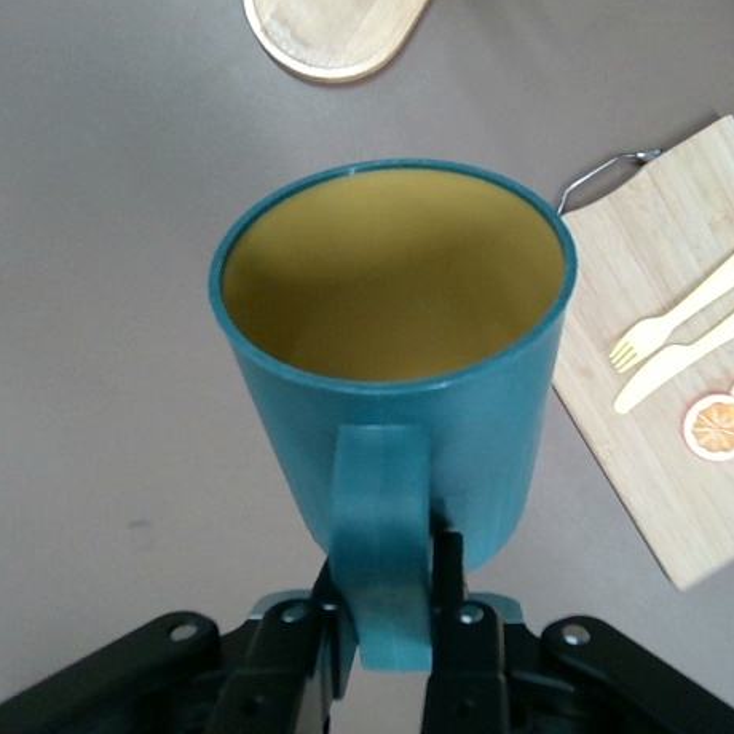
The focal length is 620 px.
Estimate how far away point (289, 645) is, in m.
0.107
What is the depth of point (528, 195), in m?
0.147
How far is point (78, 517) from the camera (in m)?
0.514
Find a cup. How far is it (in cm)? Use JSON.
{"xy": [390, 294], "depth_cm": 18.2}
